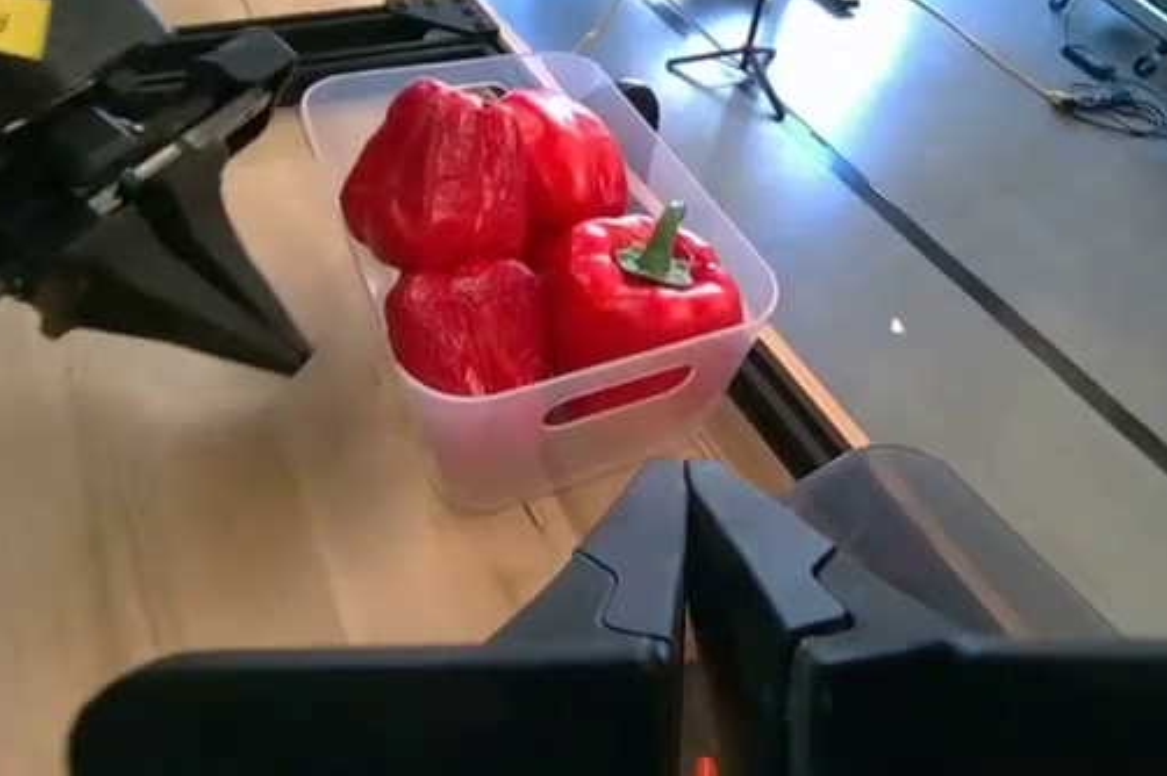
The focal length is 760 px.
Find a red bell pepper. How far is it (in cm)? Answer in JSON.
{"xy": [435, 182], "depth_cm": 27.9}
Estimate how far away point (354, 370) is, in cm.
32.9
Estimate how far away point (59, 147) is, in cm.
22.1
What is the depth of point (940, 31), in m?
2.852
